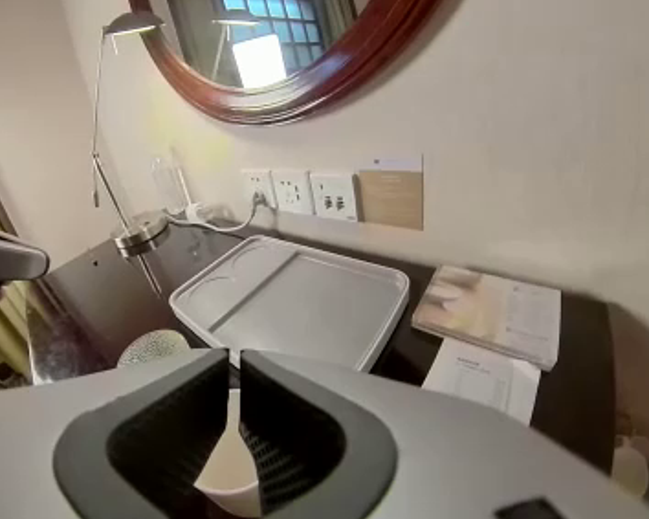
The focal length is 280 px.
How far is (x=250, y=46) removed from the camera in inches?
14.93

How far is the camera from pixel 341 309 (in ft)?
1.279

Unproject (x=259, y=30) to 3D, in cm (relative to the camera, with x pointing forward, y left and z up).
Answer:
(35.3, 8.5, 37.8)

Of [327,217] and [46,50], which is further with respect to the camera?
[46,50]

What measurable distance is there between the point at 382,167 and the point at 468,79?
0.172 metres

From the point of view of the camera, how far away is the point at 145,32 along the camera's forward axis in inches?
17.32

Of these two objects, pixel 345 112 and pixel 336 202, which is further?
pixel 336 202

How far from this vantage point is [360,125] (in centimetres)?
39.5

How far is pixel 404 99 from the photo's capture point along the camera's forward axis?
0.343 metres

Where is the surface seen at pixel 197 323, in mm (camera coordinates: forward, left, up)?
(380, 182, -101)

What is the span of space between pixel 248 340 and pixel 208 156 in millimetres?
495

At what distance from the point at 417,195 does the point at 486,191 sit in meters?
0.097

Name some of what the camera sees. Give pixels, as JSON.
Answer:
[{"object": "cream cup", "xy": [226, 453]}]

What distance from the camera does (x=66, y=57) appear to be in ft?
2.185

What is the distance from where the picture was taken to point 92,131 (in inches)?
35.10

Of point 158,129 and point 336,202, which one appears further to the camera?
point 158,129

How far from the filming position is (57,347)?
1.140 feet

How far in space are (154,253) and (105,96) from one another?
32.57 inches
